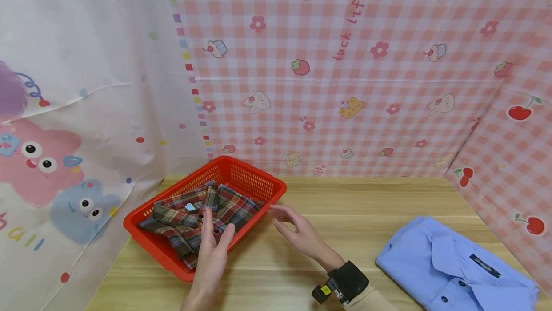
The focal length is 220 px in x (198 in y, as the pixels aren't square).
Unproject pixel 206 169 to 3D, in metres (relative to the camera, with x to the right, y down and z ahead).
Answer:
(-0.217, 0.050, 0.692)

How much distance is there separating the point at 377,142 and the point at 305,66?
347 mm

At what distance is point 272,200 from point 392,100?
1.439 ft

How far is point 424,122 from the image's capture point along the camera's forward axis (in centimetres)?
64.7

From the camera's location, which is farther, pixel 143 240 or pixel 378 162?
pixel 378 162

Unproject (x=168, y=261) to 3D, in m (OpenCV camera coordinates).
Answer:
(-0.219, 0.240, 0.450)

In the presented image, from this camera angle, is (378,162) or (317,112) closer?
(317,112)

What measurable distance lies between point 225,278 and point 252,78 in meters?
0.544

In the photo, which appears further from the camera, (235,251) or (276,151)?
(276,151)

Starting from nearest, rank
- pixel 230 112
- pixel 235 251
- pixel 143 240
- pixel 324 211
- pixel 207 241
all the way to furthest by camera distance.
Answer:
pixel 207 241 → pixel 143 240 → pixel 235 251 → pixel 230 112 → pixel 324 211

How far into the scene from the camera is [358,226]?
0.644 m

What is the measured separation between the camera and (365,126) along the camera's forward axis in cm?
66.0

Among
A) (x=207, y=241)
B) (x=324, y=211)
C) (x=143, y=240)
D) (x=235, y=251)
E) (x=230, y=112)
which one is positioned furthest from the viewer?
(x=324, y=211)

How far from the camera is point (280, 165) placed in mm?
771

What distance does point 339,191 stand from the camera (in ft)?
2.481

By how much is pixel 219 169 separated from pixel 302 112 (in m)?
0.343

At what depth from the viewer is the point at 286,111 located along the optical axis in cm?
62.7

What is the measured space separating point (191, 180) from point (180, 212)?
113 millimetres

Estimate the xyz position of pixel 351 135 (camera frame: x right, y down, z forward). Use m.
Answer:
(0.233, -0.070, 0.683)

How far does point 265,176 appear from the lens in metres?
0.664

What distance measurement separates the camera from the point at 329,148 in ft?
2.352

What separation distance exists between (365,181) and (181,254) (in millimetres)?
615

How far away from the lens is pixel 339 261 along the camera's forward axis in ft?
1.410
